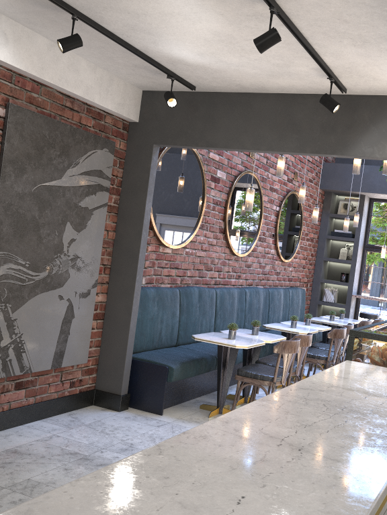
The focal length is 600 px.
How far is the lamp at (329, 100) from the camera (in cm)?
438.7
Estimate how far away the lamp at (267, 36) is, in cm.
328.1
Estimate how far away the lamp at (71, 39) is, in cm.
378.1
